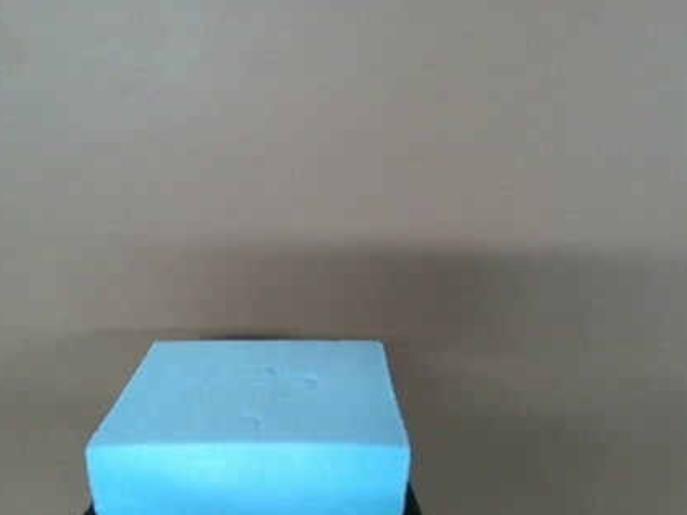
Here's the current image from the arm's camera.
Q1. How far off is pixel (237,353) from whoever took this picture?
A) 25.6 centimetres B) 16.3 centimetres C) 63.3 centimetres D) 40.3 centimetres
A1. B)

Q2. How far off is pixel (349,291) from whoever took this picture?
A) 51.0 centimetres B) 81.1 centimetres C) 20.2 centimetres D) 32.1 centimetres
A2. C)

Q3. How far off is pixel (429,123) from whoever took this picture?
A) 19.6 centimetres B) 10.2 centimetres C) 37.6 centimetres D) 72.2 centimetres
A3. A)

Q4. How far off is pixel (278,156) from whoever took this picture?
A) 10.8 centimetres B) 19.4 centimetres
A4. B)

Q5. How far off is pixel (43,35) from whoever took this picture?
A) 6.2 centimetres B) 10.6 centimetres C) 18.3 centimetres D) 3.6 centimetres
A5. C)

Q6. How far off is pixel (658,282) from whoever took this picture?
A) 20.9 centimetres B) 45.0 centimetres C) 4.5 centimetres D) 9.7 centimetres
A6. A)

